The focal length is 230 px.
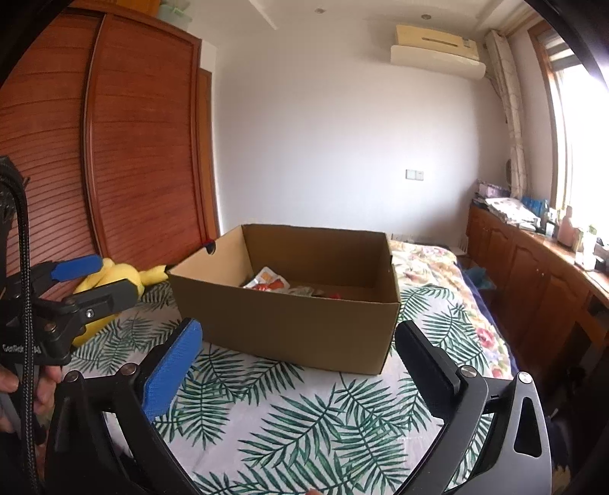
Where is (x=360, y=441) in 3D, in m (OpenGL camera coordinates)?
(0.066, -0.201, -0.183)

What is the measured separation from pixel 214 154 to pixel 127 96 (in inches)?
62.37

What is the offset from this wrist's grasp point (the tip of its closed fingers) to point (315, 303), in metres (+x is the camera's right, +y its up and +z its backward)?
(0.017, -0.016, -0.111)

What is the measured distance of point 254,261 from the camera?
0.52 m

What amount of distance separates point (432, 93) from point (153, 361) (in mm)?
2320

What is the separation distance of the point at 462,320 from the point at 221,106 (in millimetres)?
2514

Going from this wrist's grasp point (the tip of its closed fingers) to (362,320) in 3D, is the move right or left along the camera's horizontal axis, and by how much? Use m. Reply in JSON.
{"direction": "right", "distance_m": 0.067}

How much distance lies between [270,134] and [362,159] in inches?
34.04

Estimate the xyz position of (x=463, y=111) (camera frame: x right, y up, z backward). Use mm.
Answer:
(1464, 1251, -1404)

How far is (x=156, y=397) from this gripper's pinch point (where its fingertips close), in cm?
8.7

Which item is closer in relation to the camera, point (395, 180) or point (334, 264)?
point (334, 264)

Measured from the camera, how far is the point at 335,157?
1916mm

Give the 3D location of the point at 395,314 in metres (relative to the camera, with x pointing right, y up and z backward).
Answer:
(0.101, -0.064, -0.223)

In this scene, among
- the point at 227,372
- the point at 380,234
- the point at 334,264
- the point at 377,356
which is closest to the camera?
the point at 377,356

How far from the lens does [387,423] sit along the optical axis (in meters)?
0.20

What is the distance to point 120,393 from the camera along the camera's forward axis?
0.159ft

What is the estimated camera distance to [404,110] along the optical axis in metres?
1.59

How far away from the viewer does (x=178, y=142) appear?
40.91 inches

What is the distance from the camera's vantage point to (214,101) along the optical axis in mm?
1941

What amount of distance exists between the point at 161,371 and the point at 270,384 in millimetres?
237

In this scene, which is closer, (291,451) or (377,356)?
(291,451)

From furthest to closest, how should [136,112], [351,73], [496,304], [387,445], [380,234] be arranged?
1. [351,73]
2. [496,304]
3. [136,112]
4. [380,234]
5. [387,445]

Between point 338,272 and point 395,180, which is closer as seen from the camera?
point 338,272

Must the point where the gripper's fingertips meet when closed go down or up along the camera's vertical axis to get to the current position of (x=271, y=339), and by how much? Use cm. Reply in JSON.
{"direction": "down", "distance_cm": 7.4}

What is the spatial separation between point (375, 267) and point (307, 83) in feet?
6.50

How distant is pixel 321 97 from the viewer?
172.5cm

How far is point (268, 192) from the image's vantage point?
2199 mm
